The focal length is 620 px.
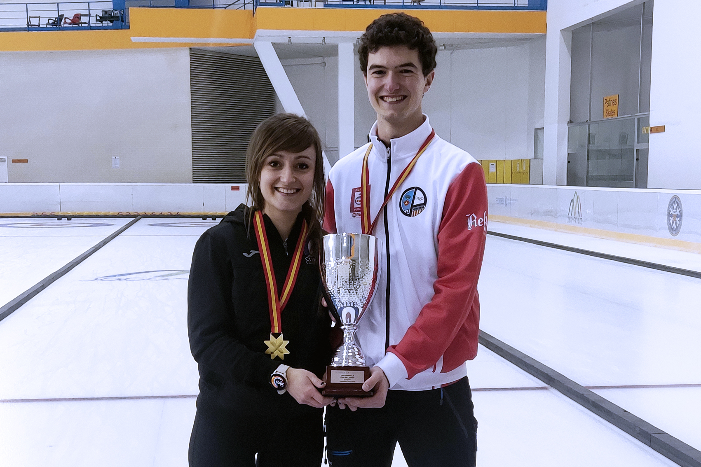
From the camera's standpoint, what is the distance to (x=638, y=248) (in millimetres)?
8758

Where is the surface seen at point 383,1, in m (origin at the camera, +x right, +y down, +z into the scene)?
(0.92, -6.44, 17.05)

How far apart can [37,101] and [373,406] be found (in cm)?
1897

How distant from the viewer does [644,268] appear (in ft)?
23.6

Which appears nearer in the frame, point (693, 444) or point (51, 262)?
point (693, 444)

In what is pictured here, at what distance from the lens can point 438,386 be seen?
149 centimetres

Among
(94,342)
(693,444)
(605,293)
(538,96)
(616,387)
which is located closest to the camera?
(693,444)

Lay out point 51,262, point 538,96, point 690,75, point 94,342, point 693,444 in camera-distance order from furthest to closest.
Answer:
point 538,96
point 690,75
point 51,262
point 94,342
point 693,444

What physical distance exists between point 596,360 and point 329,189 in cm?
279

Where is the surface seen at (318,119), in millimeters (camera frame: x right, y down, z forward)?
(-999, -3540, 19141)

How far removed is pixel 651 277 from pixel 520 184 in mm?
8643

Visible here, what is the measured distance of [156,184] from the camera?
1545 centimetres

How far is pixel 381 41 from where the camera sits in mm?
1460

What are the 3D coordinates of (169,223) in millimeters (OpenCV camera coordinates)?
(-3943, -211, 13398)

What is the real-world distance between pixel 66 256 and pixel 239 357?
771 cm

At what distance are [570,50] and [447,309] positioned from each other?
15.5 metres

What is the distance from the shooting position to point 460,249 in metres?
1.41

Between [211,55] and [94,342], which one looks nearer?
[94,342]

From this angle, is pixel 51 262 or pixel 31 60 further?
pixel 31 60

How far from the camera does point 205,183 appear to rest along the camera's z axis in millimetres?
16219

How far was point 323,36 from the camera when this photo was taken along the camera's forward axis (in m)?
15.7

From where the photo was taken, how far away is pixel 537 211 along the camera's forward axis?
12227 millimetres

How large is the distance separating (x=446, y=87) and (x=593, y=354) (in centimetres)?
1545
